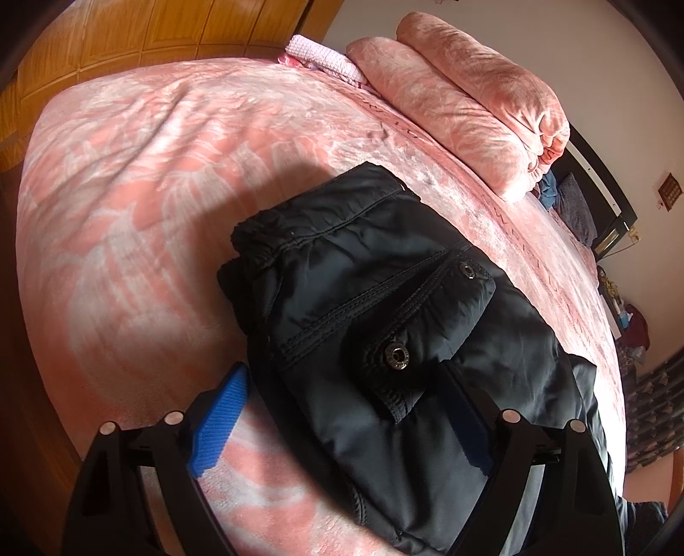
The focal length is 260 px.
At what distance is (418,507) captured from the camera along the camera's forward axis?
0.082m

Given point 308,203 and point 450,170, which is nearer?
point 308,203

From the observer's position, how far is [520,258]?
352 millimetres

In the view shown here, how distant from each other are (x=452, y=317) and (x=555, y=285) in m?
0.470

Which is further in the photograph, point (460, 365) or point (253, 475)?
point (460, 365)

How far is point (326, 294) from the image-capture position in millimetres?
115

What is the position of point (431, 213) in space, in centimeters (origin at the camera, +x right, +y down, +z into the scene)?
(6.5, -5.7, 17.8)

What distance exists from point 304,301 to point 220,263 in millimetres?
67

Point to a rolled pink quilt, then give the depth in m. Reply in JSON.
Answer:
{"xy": [470, 99], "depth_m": 0.465}

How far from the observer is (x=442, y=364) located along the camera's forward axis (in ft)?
0.340

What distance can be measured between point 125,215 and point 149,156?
73 millimetres

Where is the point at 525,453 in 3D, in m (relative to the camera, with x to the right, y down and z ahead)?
(0.050, 0.044, 0.048)

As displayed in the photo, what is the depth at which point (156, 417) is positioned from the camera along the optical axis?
82 mm

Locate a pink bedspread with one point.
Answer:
[128,170]

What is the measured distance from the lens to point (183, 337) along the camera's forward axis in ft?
0.354

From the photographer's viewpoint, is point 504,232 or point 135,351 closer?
point 135,351

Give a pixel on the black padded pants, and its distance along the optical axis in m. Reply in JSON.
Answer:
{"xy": [384, 308], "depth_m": 0.121}

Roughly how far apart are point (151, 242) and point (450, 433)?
0.619ft

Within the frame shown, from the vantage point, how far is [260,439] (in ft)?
0.310

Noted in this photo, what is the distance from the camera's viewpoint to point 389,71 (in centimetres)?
51.2
